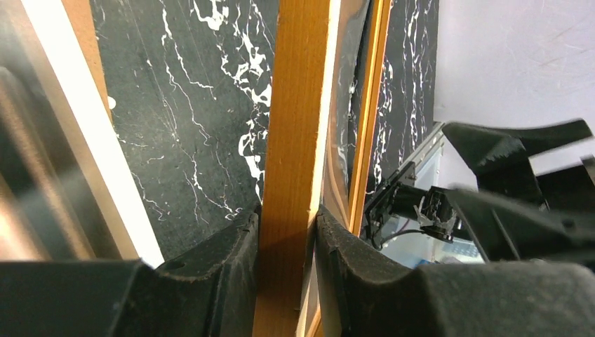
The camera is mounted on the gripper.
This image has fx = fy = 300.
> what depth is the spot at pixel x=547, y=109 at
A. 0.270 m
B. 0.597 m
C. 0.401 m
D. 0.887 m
B
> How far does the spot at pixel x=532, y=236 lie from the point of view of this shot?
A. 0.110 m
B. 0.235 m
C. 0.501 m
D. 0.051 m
B
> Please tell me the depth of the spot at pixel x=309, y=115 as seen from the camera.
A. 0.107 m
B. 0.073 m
A
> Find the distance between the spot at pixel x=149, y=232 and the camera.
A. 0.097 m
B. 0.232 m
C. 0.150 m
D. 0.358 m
B
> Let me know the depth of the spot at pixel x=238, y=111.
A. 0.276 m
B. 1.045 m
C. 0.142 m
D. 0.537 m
A
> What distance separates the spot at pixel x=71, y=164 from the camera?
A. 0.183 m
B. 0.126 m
A
